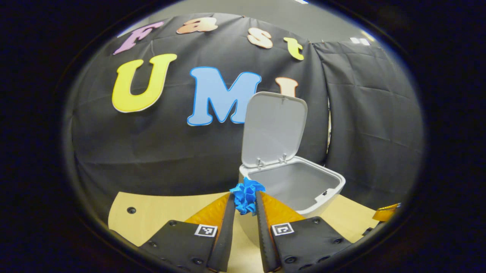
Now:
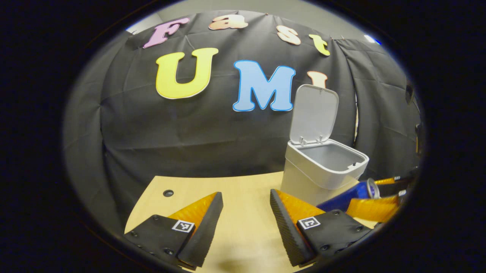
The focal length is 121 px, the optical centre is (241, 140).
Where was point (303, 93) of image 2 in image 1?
[258, 103]
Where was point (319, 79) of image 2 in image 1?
[288, 85]
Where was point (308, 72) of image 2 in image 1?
[276, 79]
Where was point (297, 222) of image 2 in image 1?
on the gripper
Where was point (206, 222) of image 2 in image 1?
on the gripper
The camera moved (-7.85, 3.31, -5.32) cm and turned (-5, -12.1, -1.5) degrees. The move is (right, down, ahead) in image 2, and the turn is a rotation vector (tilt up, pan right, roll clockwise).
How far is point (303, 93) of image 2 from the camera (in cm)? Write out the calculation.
Same point in image 1: (258, 103)
Lens distortion: too large to triangulate
Depth by eye ≈ 28.3 cm
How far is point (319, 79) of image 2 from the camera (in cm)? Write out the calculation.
Same point in image 1: (288, 85)
Lens distortion: too large to triangulate
Depth by eye ≈ 52.9 cm
